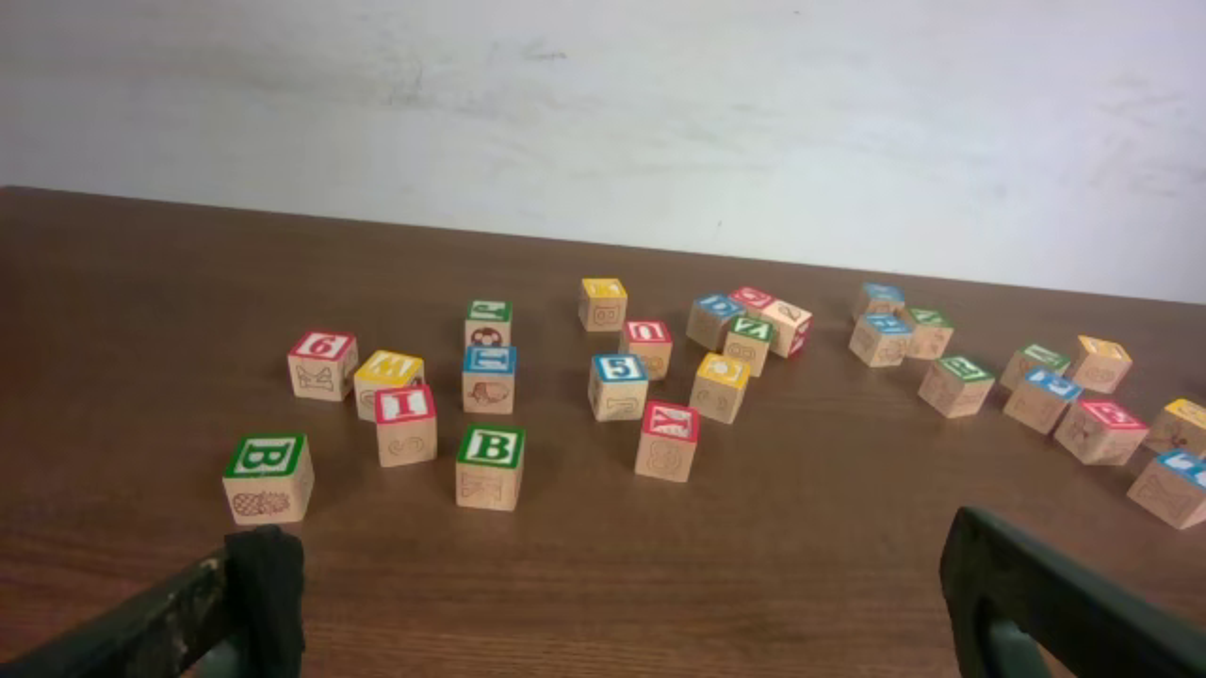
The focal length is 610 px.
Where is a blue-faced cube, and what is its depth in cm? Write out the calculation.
Pixel: (492, 364)
Opposite edges: (462, 380), (515, 380)
Size in the image = 515 - 462 = 53 px
Physical size: about 3.1 cm
Depth = focal length * physical size / size in the image = 610 * 3.1 / 53 = 35.7 cm
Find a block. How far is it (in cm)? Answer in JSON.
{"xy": [270, 471], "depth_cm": 27.8}
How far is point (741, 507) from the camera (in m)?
0.334
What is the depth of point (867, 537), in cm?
32.5
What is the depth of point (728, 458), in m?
0.366
